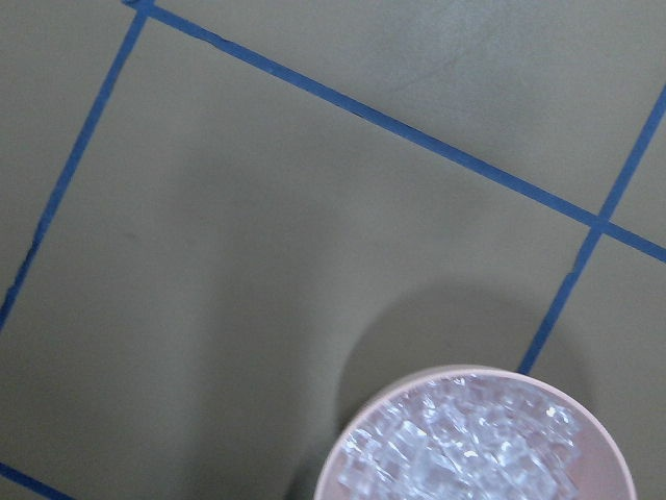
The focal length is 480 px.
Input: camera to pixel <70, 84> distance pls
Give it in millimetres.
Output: About 387 mm
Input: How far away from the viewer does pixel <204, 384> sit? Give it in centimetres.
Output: About 39.5 cm
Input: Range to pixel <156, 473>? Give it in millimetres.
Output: About 399 mm
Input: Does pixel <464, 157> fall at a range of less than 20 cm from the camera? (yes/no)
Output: No
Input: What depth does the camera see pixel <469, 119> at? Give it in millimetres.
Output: About 380 mm
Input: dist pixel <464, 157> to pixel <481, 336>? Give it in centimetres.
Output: About 14.4 cm
